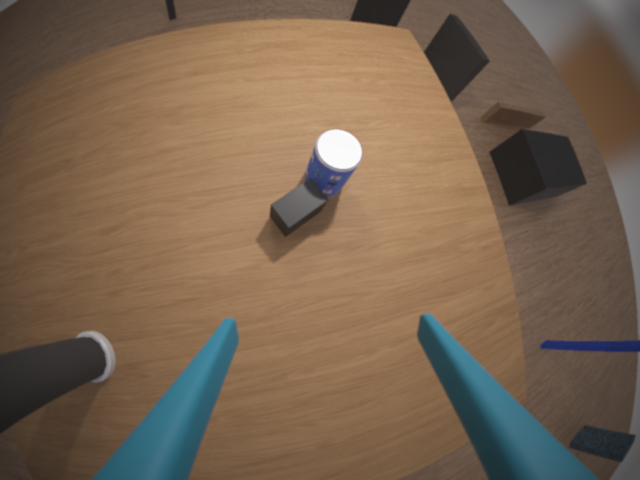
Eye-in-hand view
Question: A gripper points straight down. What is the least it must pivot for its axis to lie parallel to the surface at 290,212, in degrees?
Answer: 90

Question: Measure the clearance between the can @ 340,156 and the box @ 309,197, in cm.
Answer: 0.9

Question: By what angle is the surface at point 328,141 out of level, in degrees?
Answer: 0

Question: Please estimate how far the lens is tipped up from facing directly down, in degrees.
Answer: 17

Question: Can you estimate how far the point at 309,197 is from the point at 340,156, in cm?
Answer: 7.9

